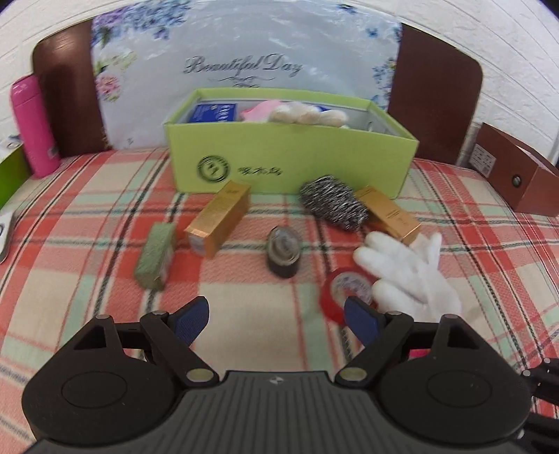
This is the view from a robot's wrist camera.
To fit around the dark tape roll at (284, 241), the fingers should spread 2.9 cm.
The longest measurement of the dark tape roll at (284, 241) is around 4.7 cm.
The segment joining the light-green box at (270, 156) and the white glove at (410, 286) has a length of 18.6 cm.
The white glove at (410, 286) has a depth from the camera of 19.8 cm.
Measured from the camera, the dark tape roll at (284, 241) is 22.5 cm away.
